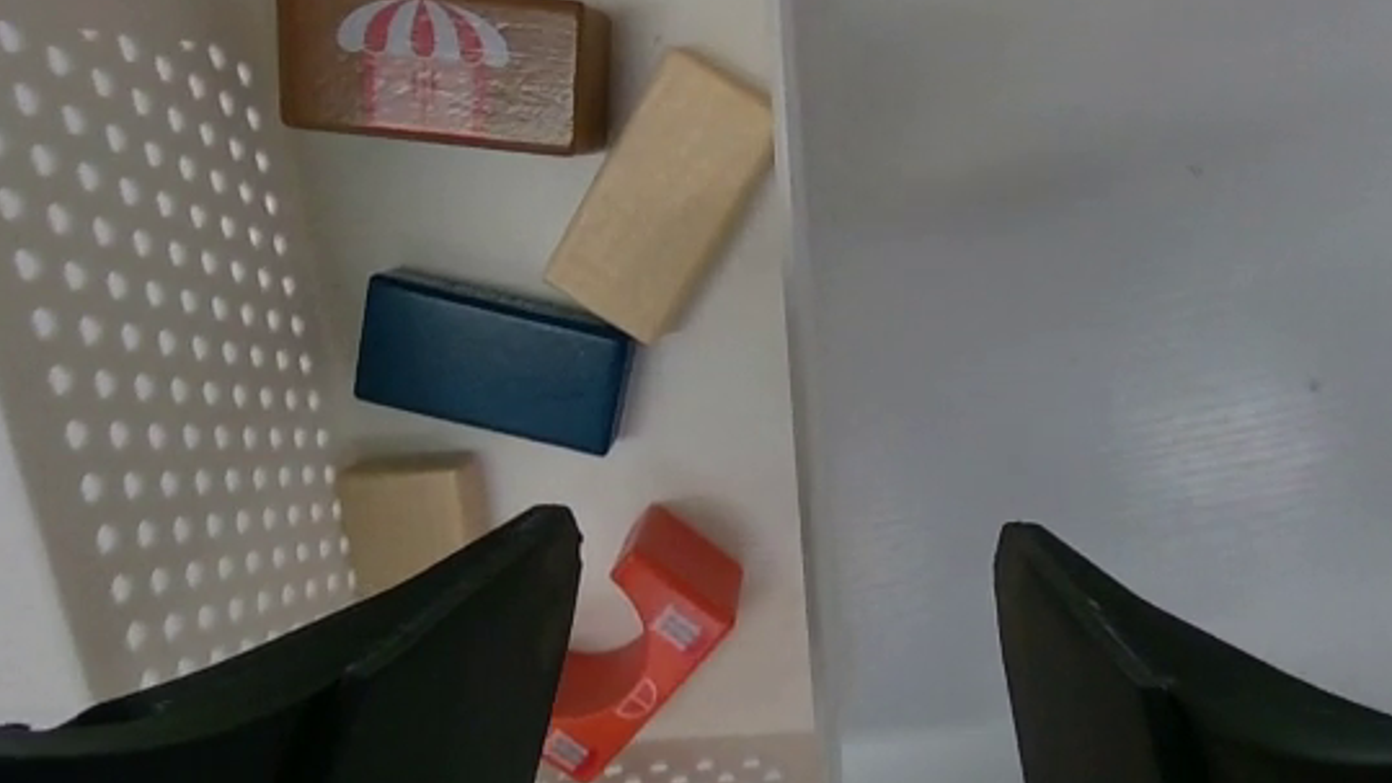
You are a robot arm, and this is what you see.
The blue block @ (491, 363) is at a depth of 235 mm.
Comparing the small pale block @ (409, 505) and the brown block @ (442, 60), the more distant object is the small pale block.
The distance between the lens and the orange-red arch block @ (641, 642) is 260 mm.
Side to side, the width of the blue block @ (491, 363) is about 33 mm.
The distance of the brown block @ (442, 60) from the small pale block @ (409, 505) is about 107 mm.
